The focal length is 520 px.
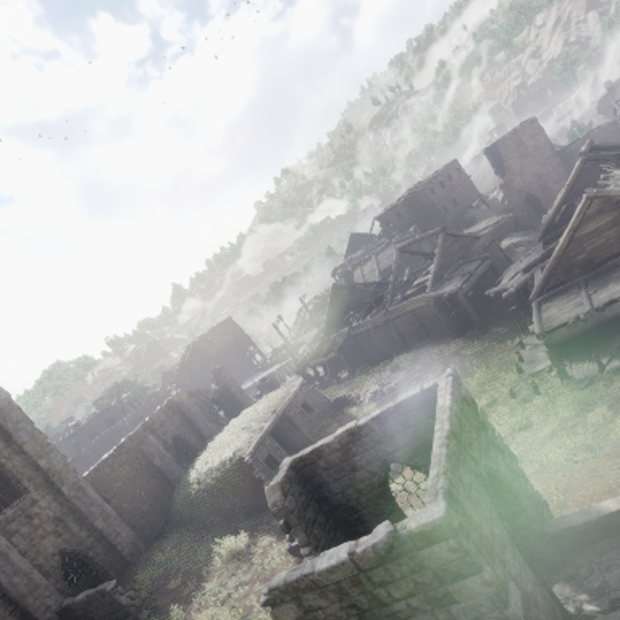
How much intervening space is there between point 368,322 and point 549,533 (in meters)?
28.2

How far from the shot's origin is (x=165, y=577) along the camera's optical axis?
23020mm

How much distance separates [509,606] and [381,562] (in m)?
2.28

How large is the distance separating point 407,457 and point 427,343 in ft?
75.8

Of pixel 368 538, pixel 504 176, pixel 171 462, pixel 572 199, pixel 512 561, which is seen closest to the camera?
pixel 368 538

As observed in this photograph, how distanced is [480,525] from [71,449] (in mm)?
56590

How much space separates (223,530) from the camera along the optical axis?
2445 cm

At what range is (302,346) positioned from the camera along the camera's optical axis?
6393 cm

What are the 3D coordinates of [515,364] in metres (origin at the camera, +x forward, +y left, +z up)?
(24.88, -10.32, -2.76)

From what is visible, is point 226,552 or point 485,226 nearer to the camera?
point 226,552

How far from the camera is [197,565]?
892 inches

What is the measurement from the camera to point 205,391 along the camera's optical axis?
37.6 meters

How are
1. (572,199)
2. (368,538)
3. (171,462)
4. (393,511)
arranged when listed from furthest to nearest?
(572,199) → (171,462) → (393,511) → (368,538)

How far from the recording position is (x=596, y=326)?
811 inches

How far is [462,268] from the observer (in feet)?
118

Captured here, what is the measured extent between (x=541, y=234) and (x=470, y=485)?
25.3 meters

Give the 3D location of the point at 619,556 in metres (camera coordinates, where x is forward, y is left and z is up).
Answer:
(11.13, -7.32, -5.83)

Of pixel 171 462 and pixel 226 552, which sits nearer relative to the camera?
pixel 226 552

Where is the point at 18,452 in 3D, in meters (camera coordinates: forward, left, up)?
(25.06, 13.69, -6.90)

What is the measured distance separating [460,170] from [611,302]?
50971 mm

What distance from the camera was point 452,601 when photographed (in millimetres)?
8351

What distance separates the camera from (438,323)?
35.0m

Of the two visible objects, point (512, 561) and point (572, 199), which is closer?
point (512, 561)
